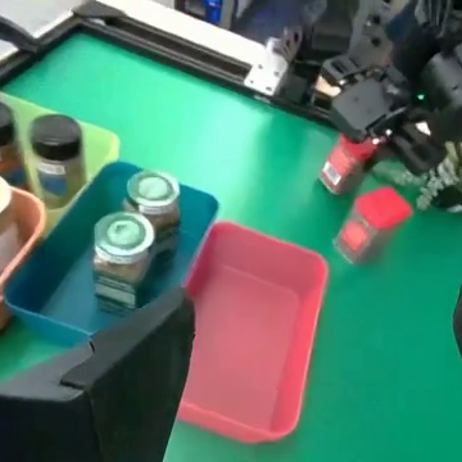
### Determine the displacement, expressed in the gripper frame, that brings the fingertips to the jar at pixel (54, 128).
Left: 22.6cm, up: 1.8cm, forward: 29.8cm

